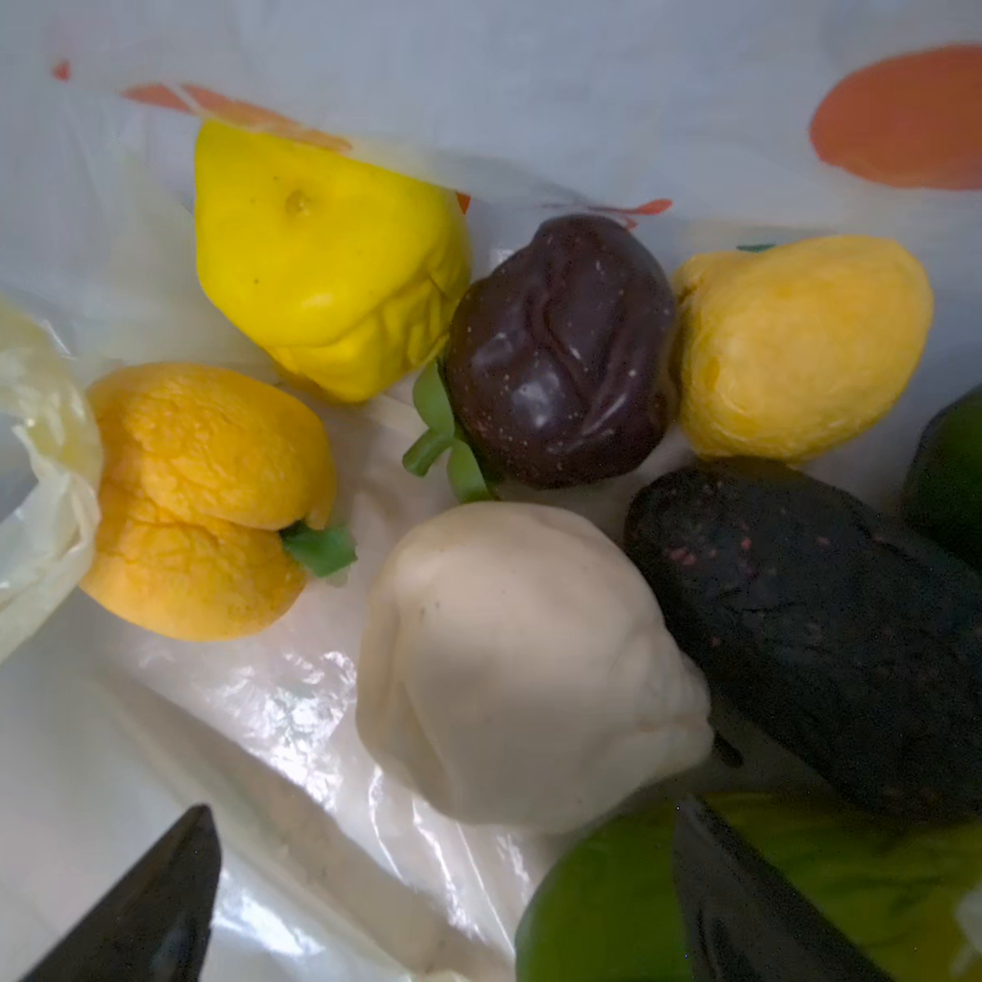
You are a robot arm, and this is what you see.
(1) If the bright yellow fruit at [319, 255] stays put, which way does the dark maroon fruit at [560, 358] go to reach it, right or left?
Solution: left
(2) Does the wrinkled orange fruit at [198, 501] need to move down or up in the image so that it reaches the bright yellow fruit at [319, 255]?
Solution: up
(3) Picture-wise, does getting the dark maroon fruit at [560, 358] to the black oval fruit at [846, 646] require moving it down or up?
Solution: down
(4) Can you tell me if the bright yellow fruit at [319, 255] is right or left of the black oval fruit at [846, 646] in this shot?
Solution: left
(5) Is the dark maroon fruit at [560, 358] narrower than a width of 11 cm? (yes/no)
Solution: yes
